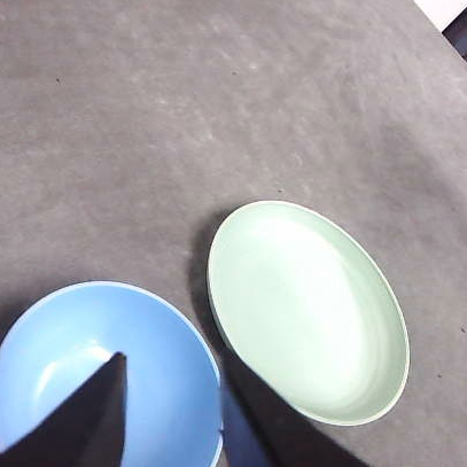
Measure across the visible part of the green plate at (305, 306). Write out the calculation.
Real size ≈ 19.6 cm
Opposite edges: (222, 224), (396, 398)
Size in the image = √((396 - 222)² + (398 - 224)²) = 246 px
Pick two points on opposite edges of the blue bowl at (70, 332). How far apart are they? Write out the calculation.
Real size ≈ 13.9 cm
Opposite edges: (8, 334), (220, 453)
Size in the image = √((220 - 8)² + (453 - 334)²) = 243 px
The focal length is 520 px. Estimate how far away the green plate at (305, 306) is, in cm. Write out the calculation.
Distance from the camera = focal length · real size / size in the image = 520 · 19.6 / 246 = 41.4 cm
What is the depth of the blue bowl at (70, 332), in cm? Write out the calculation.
Distance from the camera = focal length · real size / size in the image = 520 · 13.9 / 243 = 29.7 cm
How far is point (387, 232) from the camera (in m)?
0.575
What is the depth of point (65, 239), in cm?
38.9
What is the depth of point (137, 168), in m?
0.459
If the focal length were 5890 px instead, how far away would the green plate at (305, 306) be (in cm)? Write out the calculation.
Distance from the camera = focal length · real size / size in the image = 5890 · 19.6 / 246 = 469.3 cm
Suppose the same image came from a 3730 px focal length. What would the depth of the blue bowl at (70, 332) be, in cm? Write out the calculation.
Distance from the camera = focal length · real size / size in the image = 3730 · 13.9 / 243 = 213.4 cm
